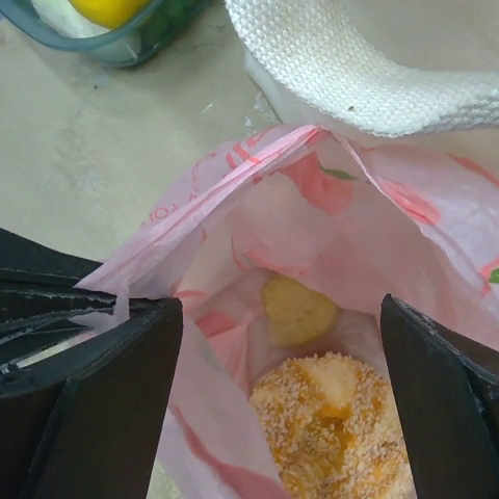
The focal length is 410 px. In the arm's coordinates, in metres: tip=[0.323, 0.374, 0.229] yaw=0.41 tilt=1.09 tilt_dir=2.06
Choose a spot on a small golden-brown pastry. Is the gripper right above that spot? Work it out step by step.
Small golden-brown pastry: at (326, 410)
Where the gripper would land: (315, 323)
Error right in the image ≈ 0.009 m
Error up in the image ≈ -0.057 m
Image right, in the arm's axes = (cos(yaw), sin(yaw)) = (cos(0.41), sin(0.41)) = (0.917, 0.399)
Image up, in the arm's axes = (-sin(yaw), cos(yaw)) = (-0.399, 0.917)
Move = error right × image right + error up × image up = 0.009 × (0.917, 0.399) + (-0.057) × (-0.399, 0.917) = (0.031, -0.049) m
Goal = tip + move = (0.323, 0.374) + (0.031, -0.049) = (0.354, 0.325) m
Length of the move = √(0.031² + (-0.049)²) = 0.058 m
Lined up (within 0.02 m)? 0.058 ≥ 0.02, so no
